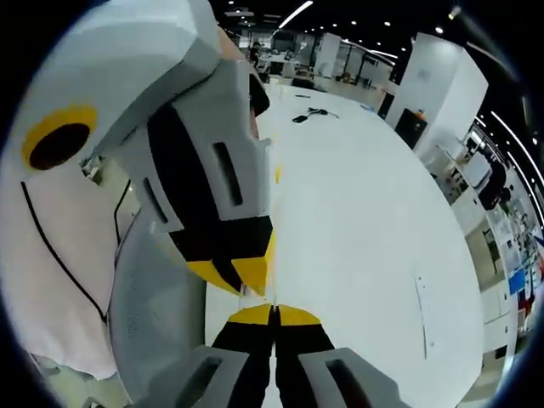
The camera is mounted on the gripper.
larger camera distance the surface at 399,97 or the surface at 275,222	The surface at 399,97.
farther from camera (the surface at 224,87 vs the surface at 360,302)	The surface at 360,302.
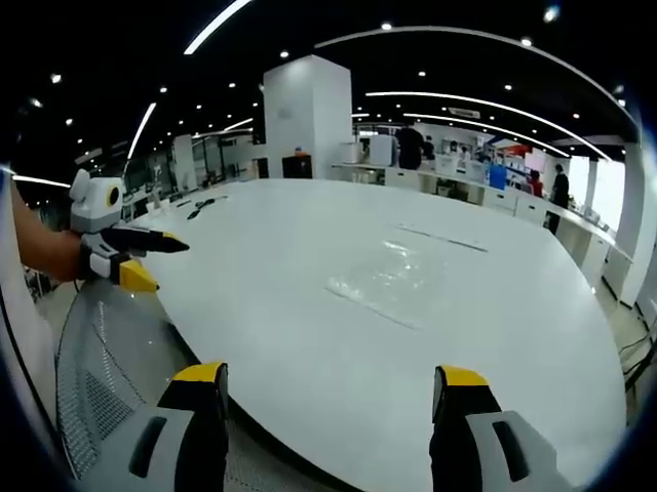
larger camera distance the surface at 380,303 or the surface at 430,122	The surface at 430,122.
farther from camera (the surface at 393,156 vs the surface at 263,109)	The surface at 263,109.
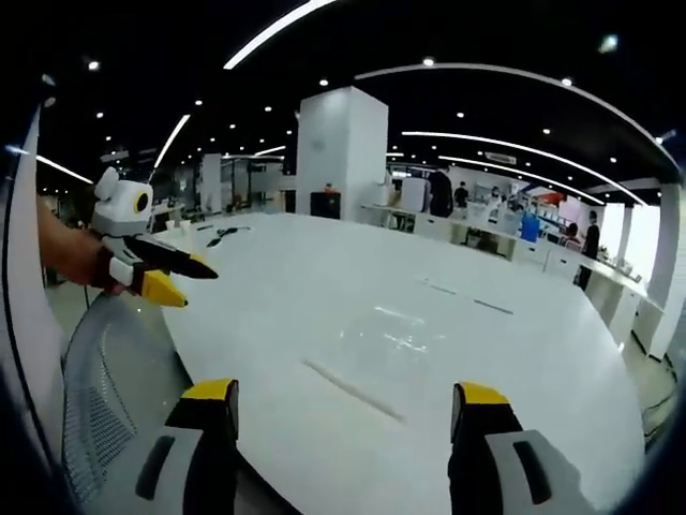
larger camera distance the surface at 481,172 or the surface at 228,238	The surface at 481,172.
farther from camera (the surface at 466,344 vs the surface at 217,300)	The surface at 217,300.
